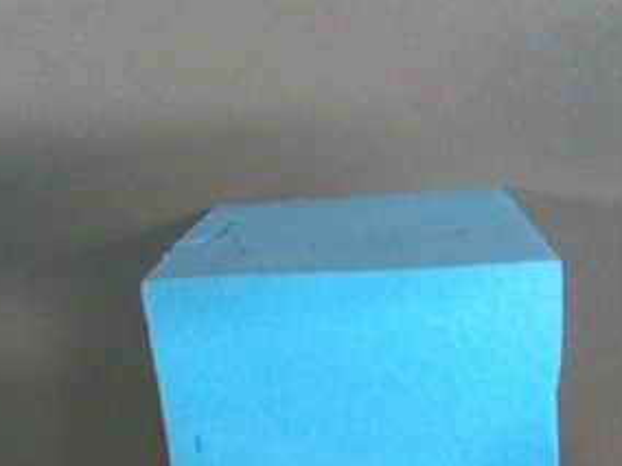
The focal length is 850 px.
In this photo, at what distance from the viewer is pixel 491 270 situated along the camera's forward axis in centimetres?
11.5

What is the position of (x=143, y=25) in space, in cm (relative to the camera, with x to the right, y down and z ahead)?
(-3.2, -4.0, 16.2)

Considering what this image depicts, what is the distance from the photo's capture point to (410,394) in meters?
0.119

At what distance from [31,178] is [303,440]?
0.083 metres

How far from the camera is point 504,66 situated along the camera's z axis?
0.521 ft

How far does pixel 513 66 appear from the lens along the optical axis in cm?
15.9

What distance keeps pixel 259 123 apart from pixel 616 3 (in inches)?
2.81

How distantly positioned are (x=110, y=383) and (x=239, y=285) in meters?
0.072

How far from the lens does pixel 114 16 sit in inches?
6.39

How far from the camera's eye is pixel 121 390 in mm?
178

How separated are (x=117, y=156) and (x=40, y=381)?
5.0cm

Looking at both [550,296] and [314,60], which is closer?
[550,296]

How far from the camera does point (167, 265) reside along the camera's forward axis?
0.410 feet

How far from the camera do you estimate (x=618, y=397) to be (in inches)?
6.74

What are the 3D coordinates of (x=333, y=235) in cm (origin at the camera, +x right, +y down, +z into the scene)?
(0.4, 0.0, 13.7)

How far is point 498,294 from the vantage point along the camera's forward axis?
4.54 inches

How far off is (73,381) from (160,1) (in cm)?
8.0

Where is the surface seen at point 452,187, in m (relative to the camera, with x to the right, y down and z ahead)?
(0.027, -0.009, 0.163)

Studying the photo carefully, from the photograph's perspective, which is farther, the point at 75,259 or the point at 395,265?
the point at 75,259

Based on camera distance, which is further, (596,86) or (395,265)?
(596,86)
